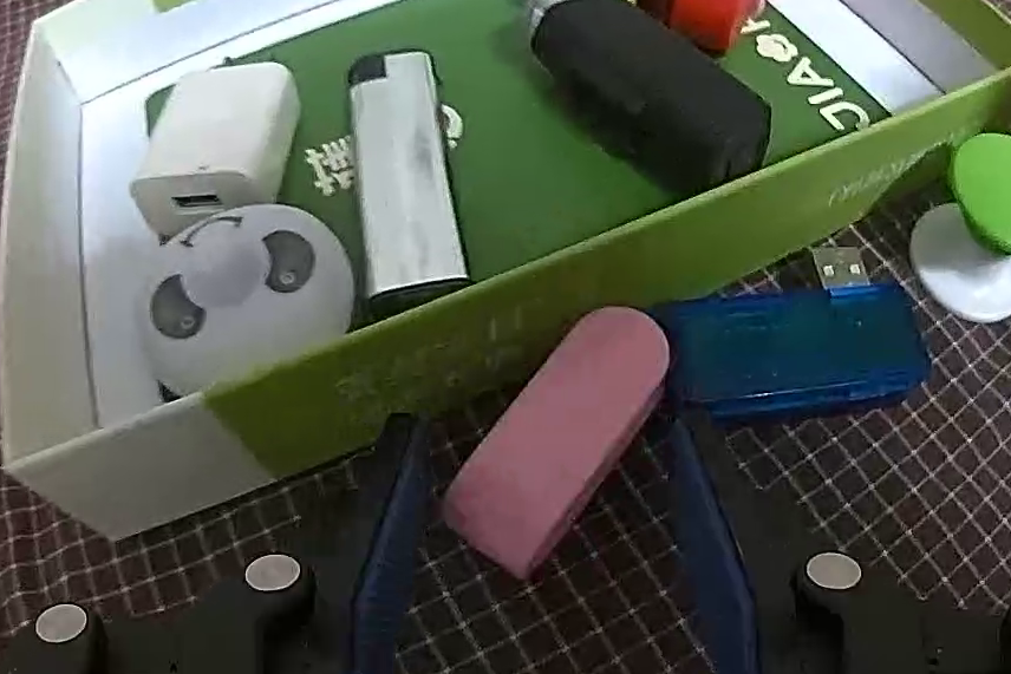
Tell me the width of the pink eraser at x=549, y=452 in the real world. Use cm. 1.9 centimetres
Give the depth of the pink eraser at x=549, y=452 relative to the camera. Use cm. 11.2 centimetres
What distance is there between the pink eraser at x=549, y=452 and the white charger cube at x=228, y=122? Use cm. 10.3 centimetres
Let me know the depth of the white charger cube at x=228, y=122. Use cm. 15.3 centimetres
